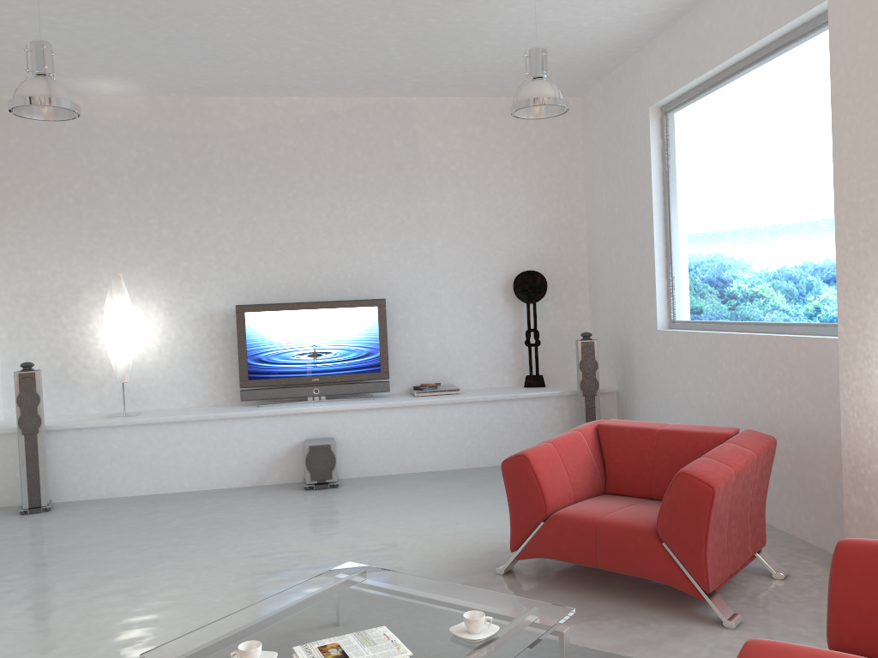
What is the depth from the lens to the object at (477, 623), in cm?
271.7
